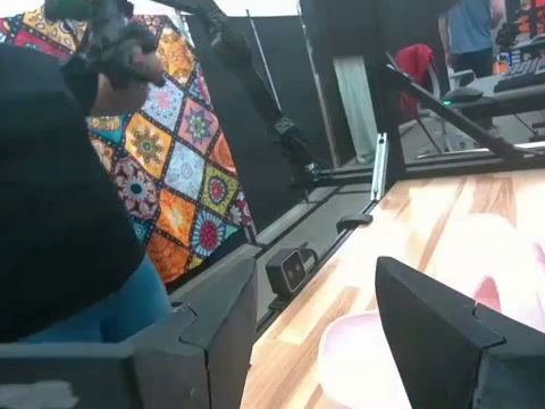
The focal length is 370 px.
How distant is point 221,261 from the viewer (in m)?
2.722

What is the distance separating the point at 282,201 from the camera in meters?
3.323

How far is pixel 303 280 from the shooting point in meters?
0.492

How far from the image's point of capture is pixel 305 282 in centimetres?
49.7

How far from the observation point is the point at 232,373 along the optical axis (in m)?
0.074

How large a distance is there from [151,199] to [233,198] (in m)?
0.715

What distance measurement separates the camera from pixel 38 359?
3.6 centimetres

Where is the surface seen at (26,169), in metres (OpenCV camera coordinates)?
(-0.338, -0.048, 0.512)

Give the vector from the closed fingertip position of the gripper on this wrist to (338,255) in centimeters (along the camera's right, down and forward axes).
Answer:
(8.7, 5.7, 44.4)

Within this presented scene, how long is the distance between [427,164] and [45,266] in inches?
28.79

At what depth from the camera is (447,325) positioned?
0.220 feet

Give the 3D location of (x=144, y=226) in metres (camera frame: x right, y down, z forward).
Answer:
(-0.771, 0.134, 2.248)

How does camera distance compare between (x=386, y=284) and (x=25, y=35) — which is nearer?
(x=386, y=284)

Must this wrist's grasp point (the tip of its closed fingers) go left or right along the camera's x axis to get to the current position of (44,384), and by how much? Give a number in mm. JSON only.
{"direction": "left", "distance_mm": 36}

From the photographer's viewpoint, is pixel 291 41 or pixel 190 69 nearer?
pixel 190 69

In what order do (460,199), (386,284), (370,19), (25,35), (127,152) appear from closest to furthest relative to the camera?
(386,284)
(460,199)
(370,19)
(25,35)
(127,152)

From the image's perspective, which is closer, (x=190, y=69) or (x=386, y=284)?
(x=386, y=284)

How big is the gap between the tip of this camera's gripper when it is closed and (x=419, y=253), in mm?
424

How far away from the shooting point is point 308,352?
372 mm

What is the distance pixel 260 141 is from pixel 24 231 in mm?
2672

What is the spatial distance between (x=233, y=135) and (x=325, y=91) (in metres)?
1.134

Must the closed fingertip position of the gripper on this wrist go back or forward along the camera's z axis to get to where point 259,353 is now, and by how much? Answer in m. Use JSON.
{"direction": "forward", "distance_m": 0.283}

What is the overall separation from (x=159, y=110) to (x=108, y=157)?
0.486m

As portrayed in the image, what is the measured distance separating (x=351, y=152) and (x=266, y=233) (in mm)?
1309

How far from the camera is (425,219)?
57.9 cm

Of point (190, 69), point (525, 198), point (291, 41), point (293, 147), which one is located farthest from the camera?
point (291, 41)

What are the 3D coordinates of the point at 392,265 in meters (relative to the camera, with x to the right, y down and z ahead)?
(0.032, 0.016, 0.097)
